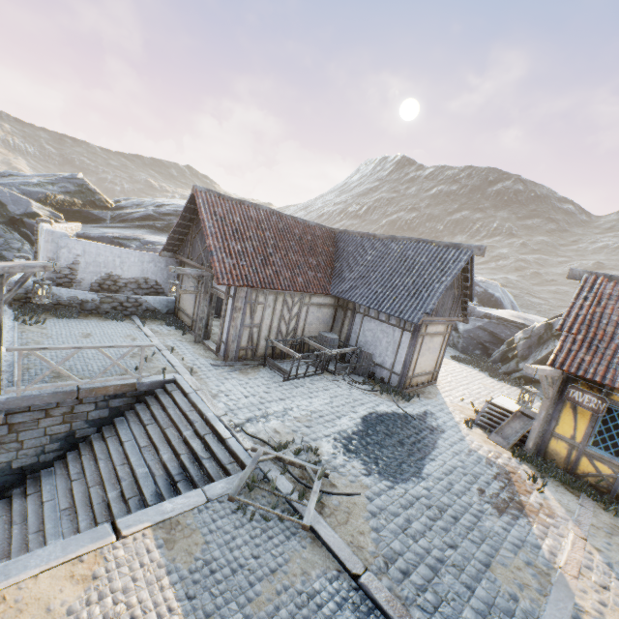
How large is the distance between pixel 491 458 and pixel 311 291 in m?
8.20

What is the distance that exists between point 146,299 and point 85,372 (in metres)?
6.23

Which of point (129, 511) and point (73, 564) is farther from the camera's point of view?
point (129, 511)

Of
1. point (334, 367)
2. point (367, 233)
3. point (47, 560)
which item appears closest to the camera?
point (47, 560)

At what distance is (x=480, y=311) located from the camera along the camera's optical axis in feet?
74.5

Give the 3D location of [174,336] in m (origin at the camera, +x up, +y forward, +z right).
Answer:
(-1.11, 12.91, -5.63)

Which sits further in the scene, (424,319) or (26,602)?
(424,319)

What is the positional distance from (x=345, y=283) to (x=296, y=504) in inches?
373

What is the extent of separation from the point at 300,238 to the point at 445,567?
1221cm

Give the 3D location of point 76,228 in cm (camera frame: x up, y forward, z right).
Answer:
(558, 2138, -1606)

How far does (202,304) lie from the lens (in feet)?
40.4

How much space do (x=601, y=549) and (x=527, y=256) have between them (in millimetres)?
78869

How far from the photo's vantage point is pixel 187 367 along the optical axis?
1038cm

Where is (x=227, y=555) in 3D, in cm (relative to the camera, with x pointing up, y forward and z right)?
(-368, 463, -122)

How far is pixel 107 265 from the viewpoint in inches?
537

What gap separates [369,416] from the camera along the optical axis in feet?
32.0

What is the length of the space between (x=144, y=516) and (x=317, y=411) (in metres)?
5.27

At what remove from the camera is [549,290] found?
177 ft

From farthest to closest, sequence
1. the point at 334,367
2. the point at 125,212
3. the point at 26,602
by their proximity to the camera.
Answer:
the point at 125,212, the point at 334,367, the point at 26,602

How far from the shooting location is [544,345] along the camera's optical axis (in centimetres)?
1677

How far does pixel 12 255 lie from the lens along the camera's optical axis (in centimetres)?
1684

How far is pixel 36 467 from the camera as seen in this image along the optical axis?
777 centimetres

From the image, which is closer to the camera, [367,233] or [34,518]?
[34,518]
